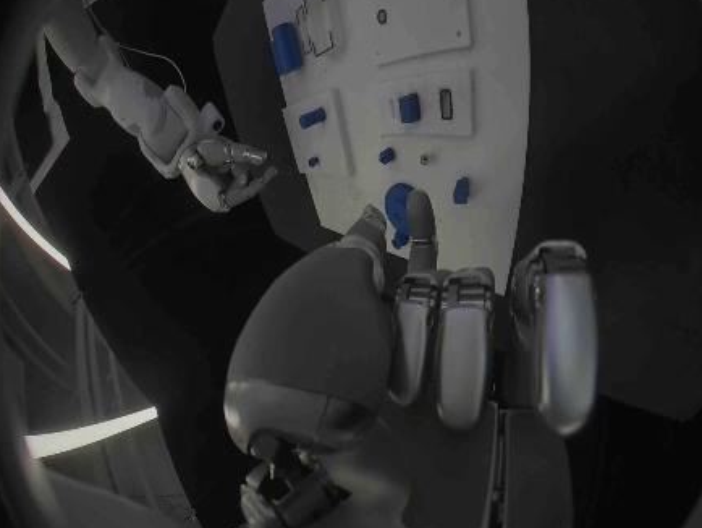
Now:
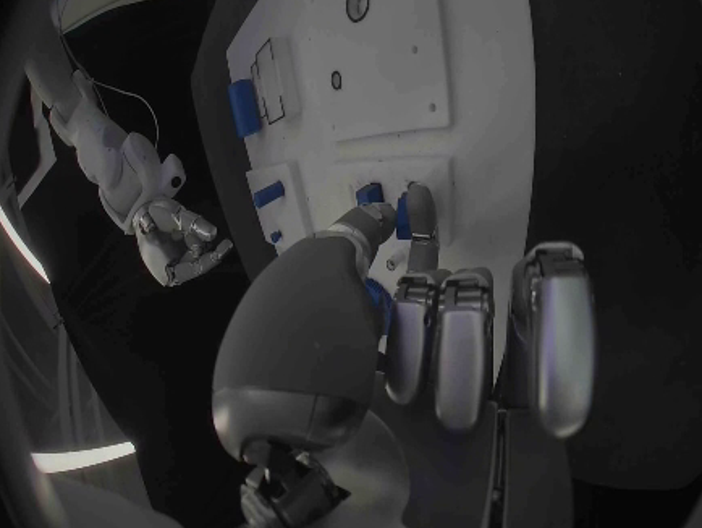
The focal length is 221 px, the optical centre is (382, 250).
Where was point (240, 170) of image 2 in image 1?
[271, 112]
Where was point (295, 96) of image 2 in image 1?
[341, 32]
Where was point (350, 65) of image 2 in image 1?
[394, 5]
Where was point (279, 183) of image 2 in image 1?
[320, 109]
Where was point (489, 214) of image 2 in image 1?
[501, 110]
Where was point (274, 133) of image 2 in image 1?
[315, 67]
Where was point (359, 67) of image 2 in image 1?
[402, 6]
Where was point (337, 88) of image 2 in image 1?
[382, 22]
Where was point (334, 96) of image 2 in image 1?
[379, 28]
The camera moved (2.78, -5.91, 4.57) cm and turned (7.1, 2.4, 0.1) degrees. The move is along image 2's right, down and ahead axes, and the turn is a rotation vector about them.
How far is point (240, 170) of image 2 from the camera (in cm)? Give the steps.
Match in image 1: (271, 112)
Lens distortion: too large to triangulate
Estimated depth ≈ 37.8 cm
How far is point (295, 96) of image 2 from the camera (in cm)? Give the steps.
Match in image 1: (341, 32)
Lens distortion: too large to triangulate
Estimated depth ≈ 19.2 cm
